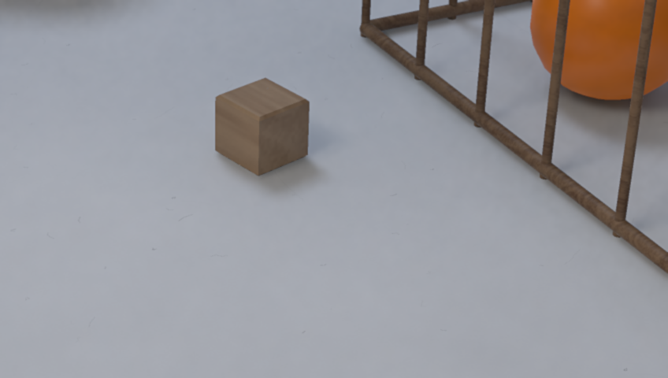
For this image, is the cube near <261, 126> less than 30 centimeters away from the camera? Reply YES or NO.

NO

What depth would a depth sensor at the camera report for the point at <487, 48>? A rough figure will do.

70 centimeters

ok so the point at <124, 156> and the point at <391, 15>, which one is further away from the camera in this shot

the point at <391, 15>

